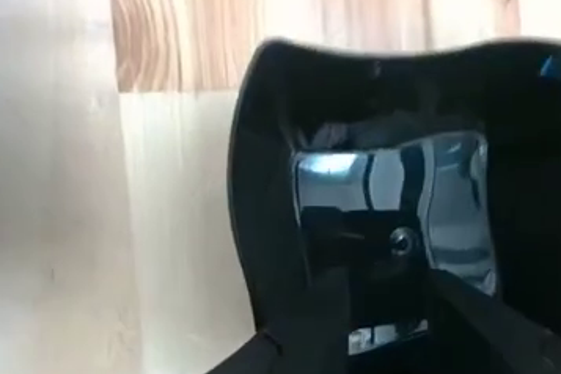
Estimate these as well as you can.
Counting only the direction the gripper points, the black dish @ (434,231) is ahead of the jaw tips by 0.8 in.
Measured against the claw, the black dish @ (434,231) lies right.
